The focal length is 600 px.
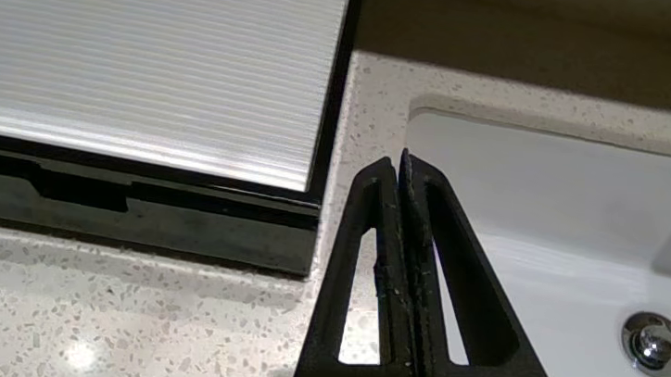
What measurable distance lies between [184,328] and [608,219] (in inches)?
13.29

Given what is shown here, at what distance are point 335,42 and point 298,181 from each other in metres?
0.10

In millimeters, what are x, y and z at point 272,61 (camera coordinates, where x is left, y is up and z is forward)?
(32, 64, 305)

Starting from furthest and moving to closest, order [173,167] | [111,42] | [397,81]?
1. [397,81]
2. [111,42]
3. [173,167]

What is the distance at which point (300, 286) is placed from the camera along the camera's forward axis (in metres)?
0.31

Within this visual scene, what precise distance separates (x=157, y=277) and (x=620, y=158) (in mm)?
318

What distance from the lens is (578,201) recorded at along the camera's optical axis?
0.45m

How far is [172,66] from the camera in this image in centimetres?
29.4

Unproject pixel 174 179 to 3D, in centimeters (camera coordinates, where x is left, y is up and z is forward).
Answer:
(6.8, 0.4, 25.7)

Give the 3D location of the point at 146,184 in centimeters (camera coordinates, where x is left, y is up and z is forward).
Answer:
(8.3, 0.1, 26.5)

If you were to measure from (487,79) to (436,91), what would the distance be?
0.04 metres

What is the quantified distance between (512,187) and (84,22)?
30.7 cm

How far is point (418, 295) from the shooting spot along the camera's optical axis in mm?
97

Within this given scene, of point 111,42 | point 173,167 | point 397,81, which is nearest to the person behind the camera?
point 173,167

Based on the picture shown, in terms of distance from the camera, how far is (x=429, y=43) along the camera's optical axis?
16.87 inches

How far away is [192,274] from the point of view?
305mm

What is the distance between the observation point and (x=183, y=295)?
11.72 inches

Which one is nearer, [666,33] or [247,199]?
[247,199]

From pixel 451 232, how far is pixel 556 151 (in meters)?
0.34

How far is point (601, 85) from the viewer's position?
1.387ft

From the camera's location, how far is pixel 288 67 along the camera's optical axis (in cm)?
30.5

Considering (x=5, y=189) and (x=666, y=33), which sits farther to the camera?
(x=666, y=33)
